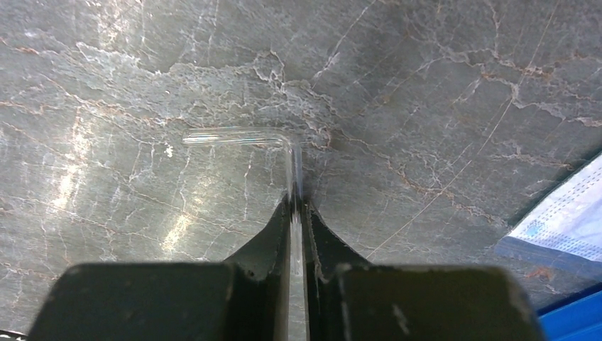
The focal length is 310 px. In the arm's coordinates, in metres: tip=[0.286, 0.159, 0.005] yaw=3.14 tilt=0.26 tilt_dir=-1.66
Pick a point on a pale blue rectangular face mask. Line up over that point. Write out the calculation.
Pale blue rectangular face mask: pixel (554, 239)
Spot straight below the gripper: (296, 204)
Offset right in the image ≈ 0.139 m
Offset up in the image ≈ -0.025 m
Image right, in the arm's axes = (cos(yaw), sin(yaw)) = (cos(3.14), sin(3.14)) = (-1.000, 0.002)
Image up, in the arm's axes = (-sin(yaw), cos(yaw)) = (-0.002, -1.000)
Move = offset right × image right + offset up × image up = 0.139 × (-1.000, 0.002) + (-0.025) × (-0.002, -1.000) = (-0.139, 0.025) m
Target = tip + move = (0.286, 0.159) + (-0.139, 0.025) = (0.147, 0.184) m
Length of the move = √((-0.139)² + 0.025²) = 0.141 m
Lined up before the move (within 0.02 m)? 0.141 ≥ 0.02, so no
